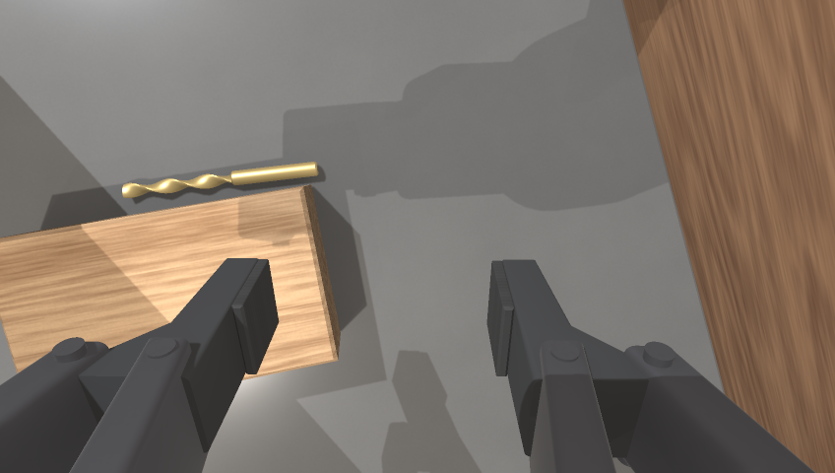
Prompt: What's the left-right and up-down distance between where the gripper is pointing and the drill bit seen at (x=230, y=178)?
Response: Left by 5.9 centimetres, up by 0.1 centimetres

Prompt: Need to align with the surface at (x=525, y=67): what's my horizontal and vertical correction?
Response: Right by 4.8 centimetres, up by 3.4 centimetres

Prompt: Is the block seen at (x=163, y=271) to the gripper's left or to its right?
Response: Left

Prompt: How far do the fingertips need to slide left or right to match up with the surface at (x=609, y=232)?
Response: Right by 8.6 centimetres

